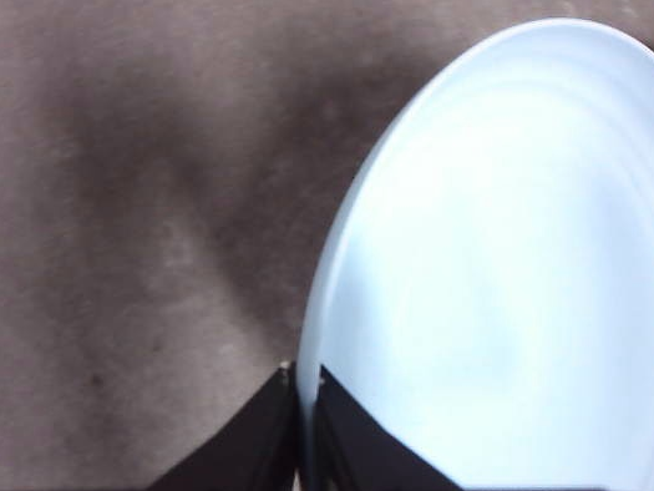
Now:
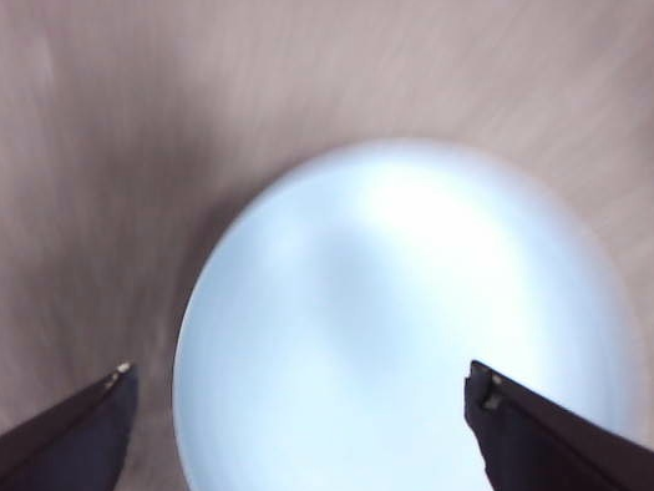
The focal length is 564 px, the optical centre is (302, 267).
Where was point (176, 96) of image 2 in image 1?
[179, 2]
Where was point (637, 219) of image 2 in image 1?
hidden
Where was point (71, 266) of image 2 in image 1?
[85, 166]
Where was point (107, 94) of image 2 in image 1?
out of view
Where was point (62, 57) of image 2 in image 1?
out of view
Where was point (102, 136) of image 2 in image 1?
[109, 41]
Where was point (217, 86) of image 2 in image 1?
out of view
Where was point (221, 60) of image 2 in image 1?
out of view
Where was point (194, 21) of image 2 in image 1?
out of view
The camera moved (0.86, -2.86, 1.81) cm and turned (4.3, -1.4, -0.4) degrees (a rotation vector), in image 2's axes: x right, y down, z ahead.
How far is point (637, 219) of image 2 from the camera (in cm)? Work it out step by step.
Match in image 1: hidden, so can't triangulate
Depth by eye ~ 30.7 cm
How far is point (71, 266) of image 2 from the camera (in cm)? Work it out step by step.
Match in image 1: (85, 166)
Lens distortion: small
Without the rotation = (85, 166) rotated by (-4.3, 1.4, 0.4) degrees = (103, 208)
Disparity in y = 208 - 266 = -58 px
Pixels from centre = 208 - 267 = -59 px
Depth = (focal length * move down - pixels from centre * move ahead) / disparity = (564 * (-2.86) - (-59) * 1.81) / (-58) = (-1613.04 - (-106.79)) / (-58) = -1506.25 / (-58) = 26.0 cm
